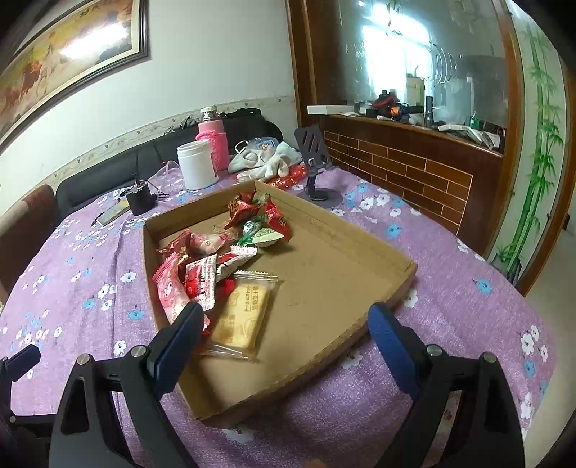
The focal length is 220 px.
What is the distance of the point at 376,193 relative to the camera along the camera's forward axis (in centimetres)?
33.2

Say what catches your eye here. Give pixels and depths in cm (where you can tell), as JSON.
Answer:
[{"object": "phone stand", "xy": [317, 169], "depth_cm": 34.3}, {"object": "pink packet", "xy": [169, 288], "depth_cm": 16.7}, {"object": "pink bottle", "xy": [212, 140]}, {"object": "white jar", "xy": [196, 164], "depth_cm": 45.0}, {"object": "yellow biscuit packet", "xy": [244, 317], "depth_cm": 17.7}, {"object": "shallow cardboard box", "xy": [360, 273], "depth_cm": 22.2}]

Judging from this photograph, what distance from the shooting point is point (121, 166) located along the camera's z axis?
115.5 cm

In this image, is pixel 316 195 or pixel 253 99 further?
pixel 253 99

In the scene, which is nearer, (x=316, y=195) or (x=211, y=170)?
(x=316, y=195)

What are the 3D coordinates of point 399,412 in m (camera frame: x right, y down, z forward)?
(0.077, 0.116, 0.102)

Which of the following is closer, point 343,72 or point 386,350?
point 386,350

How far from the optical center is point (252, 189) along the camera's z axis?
1.251 ft

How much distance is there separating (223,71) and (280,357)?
191.2 cm

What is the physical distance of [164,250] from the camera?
0.797ft

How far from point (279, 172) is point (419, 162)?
2.094 ft

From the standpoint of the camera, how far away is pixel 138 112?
1189 millimetres

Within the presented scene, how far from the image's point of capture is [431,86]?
2.112 feet

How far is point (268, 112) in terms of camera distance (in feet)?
5.36

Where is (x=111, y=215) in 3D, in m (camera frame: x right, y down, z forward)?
(-0.448, -0.069, 0.434)

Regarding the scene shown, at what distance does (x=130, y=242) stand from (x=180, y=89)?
5.232 ft

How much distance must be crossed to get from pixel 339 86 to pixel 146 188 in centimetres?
143.8

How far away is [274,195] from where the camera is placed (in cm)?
34.2
